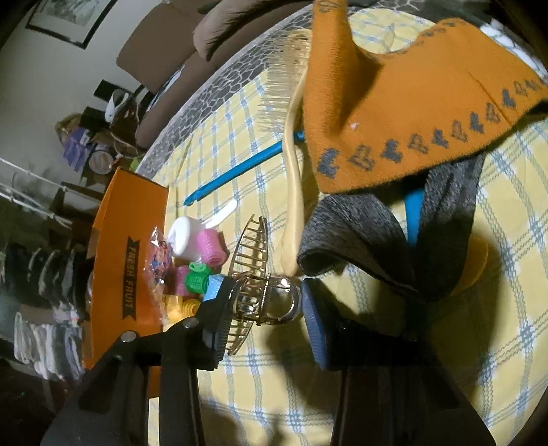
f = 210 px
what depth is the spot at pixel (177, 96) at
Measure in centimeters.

Approximately 78.9 centimetres.

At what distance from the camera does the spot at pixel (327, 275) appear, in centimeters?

Depth: 12.0 centimetres.

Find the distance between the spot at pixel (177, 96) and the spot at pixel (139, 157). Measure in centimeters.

They're about 54.3 centimetres apart.

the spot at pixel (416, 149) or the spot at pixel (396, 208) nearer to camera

That's the spot at pixel (416, 149).

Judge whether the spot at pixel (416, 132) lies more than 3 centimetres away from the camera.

Yes

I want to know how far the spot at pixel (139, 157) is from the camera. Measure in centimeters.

Somewhere near 111.3 centimetres.

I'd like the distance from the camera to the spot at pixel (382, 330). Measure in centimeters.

9.1 centimetres or so.

